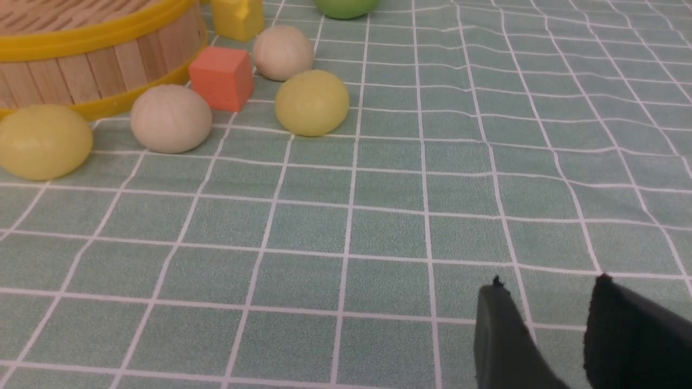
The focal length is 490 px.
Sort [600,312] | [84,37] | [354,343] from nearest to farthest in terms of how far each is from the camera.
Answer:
[600,312]
[354,343]
[84,37]

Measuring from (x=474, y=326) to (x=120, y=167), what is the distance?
25.8cm

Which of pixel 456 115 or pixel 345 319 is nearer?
pixel 345 319

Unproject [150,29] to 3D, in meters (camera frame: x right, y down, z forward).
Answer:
(-0.152, -0.128, 0.365)

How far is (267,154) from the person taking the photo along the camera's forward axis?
0.336 m

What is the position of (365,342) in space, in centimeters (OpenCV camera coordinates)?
(0.4, 6.5, 23.1)

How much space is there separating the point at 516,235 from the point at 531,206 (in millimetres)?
28

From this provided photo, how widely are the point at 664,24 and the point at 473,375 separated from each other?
459mm

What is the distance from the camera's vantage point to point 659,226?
28.6 cm

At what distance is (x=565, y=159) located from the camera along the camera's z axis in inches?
13.03

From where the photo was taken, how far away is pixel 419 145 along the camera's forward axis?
344 millimetres

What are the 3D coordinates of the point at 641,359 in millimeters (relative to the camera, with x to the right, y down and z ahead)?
(50, 27, 87)

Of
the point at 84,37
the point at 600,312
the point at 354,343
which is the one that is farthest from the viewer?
the point at 84,37

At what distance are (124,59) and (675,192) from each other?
0.387 m

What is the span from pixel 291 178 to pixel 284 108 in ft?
0.202

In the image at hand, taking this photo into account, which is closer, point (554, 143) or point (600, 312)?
point (600, 312)

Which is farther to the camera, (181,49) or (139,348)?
(181,49)

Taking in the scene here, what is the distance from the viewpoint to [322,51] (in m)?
0.459

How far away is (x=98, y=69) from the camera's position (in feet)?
1.150

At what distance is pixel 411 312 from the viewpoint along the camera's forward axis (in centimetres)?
23.9

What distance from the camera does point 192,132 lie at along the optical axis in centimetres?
33.1

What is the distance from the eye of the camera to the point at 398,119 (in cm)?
36.9

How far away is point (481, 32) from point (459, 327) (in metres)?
0.347
